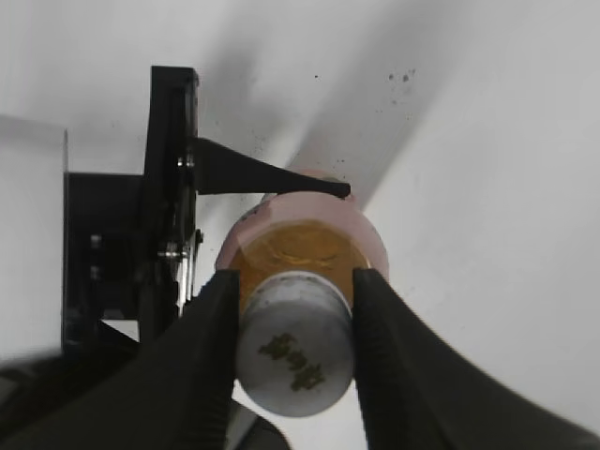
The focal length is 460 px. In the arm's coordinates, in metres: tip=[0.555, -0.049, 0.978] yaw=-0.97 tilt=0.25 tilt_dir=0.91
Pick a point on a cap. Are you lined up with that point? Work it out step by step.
Cap: pixel (293, 345)
Where the gripper would land: (298, 303)
Gap right in the image ≈ -0.001 m
Gap up in the image ≈ -0.004 m
Image right, in the arm's axes = (cos(yaw), sin(yaw)) = (cos(-0.97), sin(-0.97)) = (0.565, -0.825)
Image up, in the arm's axes = (-sin(yaw), cos(yaw)) = (0.825, 0.565)
Move = gap right · image right + gap up · image up = -0.001 · (0.565, -0.825) + (-0.004) · (0.825, 0.565) = (-0.004, -0.001) m
Goal = tip + move = (0.555, -0.049) + (-0.004, -0.001) = (0.551, -0.050) m
Length of the move = √((-0.004)² + (-0.001)²) = 0.004 m
Lined up (within 0.02 m)? 0.004 < 0.02, so yes
